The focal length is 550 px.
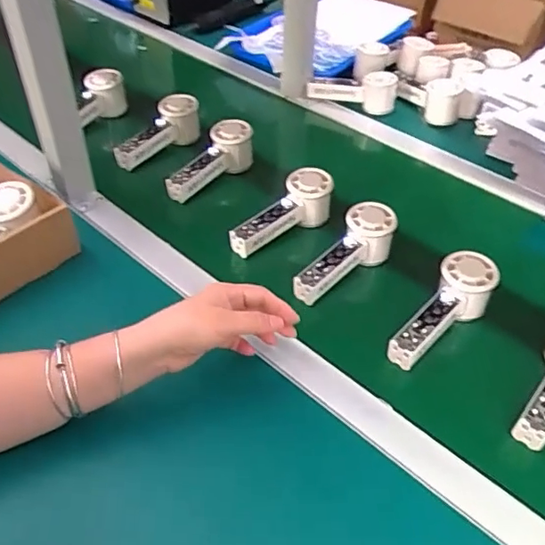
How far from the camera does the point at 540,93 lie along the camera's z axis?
2.696 feet

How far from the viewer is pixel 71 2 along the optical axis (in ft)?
4.379

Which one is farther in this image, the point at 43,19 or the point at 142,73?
the point at 142,73

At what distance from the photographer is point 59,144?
2.276ft

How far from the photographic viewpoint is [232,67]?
1049 millimetres

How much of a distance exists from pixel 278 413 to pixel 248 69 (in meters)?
0.744

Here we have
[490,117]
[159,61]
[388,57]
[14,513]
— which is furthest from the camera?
[159,61]

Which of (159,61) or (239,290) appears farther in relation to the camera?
(159,61)

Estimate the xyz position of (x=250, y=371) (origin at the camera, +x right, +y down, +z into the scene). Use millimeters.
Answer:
(-21, 96, 535)

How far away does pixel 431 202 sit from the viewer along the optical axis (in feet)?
2.947

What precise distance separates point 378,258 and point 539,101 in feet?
1.274

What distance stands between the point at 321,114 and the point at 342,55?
151 millimetres

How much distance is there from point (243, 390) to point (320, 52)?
74.8 centimetres

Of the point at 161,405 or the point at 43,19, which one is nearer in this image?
the point at 161,405

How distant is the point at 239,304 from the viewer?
0.505m

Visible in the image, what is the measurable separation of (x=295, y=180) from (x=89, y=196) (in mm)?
275

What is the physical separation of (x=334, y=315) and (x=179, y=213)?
0.288m

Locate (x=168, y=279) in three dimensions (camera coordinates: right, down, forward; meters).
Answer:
(-0.121, 0.008, 0.647)

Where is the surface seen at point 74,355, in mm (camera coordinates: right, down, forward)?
(-167, 70, 465)

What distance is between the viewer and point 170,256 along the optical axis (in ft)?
2.208

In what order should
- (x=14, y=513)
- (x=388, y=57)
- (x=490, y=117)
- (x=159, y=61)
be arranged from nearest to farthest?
(x=14, y=513) → (x=490, y=117) → (x=388, y=57) → (x=159, y=61)

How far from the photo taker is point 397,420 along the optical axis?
51.5 cm

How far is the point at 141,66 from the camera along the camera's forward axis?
1177 mm
